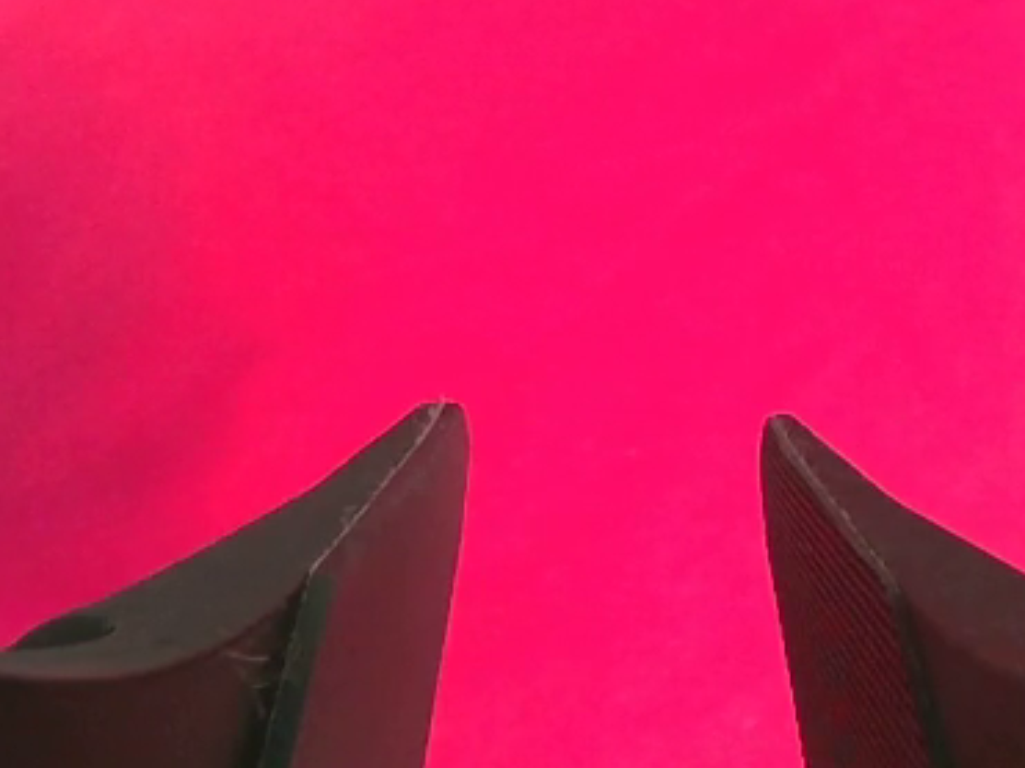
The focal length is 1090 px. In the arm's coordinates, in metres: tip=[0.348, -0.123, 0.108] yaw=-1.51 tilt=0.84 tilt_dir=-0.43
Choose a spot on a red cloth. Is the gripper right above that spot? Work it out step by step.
Red cloth: pixel (700, 37)
Spot straight below the gripper: (413, 328)
Offset right in the image ~ 0.066 m
Offset up in the image ~ 0.062 m
Image right, in the arm's axes = (cos(yaw), sin(yaw)) = (cos(-1.51), sin(-1.51)) = (0.061, -0.998)
Image up, in the arm's axes = (-sin(yaw), cos(yaw)) = (0.998, 0.061)
Move = offset right * image right + offset up * image up = 0.066 * (0.061, -0.998) + 0.062 * (0.998, 0.061) = (0.066, -0.062) m
Target = tip + move = (0.348, -0.123) + (0.066, -0.062) = (0.414, -0.185) m
Distance to move = sqrt(0.066**2 + (-0.062)**2) = 0.091 m
Lined up (within 0.02 m)? 0.091 >= 0.02, so no
